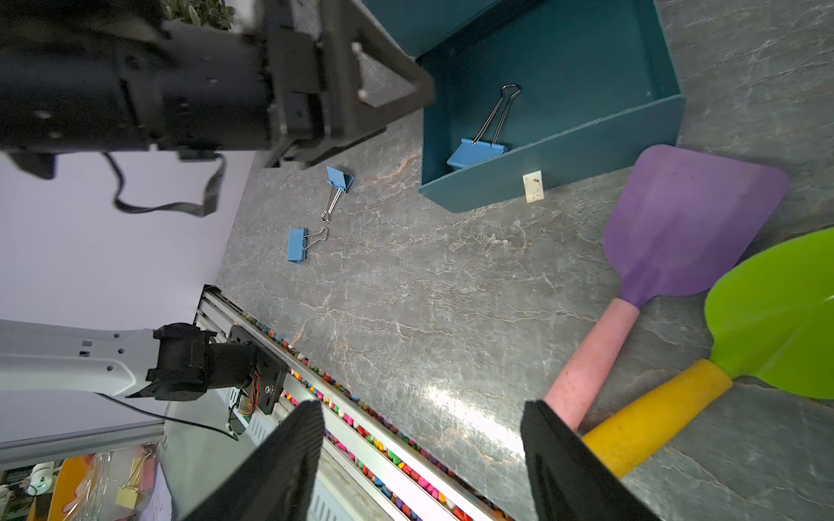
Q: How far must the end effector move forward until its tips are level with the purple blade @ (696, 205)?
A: 119 mm
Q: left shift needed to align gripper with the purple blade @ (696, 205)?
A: no
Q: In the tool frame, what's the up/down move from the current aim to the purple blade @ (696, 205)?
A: up: 30 mm
